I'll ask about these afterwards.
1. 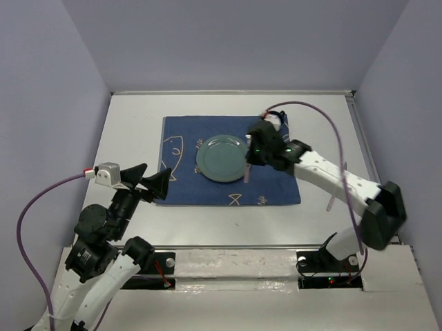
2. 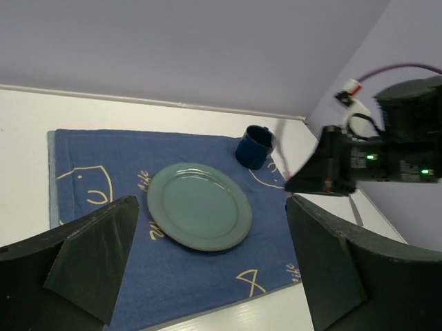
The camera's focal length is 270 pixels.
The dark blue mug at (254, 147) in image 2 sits 66.6 cm from the camera.
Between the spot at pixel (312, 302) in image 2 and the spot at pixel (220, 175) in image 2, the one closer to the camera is the spot at pixel (312, 302) in image 2.
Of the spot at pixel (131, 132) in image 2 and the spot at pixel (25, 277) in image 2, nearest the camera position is the spot at pixel (25, 277) in image 2.
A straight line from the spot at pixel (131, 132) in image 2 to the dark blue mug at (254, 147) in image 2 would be 29.2 cm long.
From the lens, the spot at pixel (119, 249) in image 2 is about 12.4 cm away.
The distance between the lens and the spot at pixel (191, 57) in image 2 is 72.6 cm.
